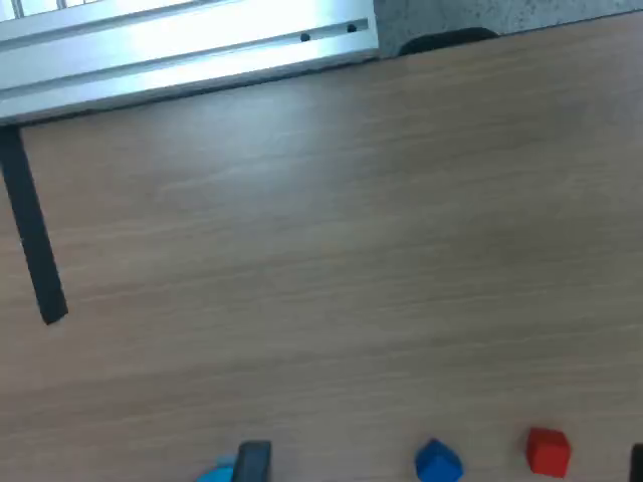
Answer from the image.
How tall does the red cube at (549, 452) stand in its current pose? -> 2.6 centimetres
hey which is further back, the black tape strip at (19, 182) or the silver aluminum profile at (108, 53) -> the black tape strip
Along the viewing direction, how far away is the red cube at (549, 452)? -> 46.3 centimetres
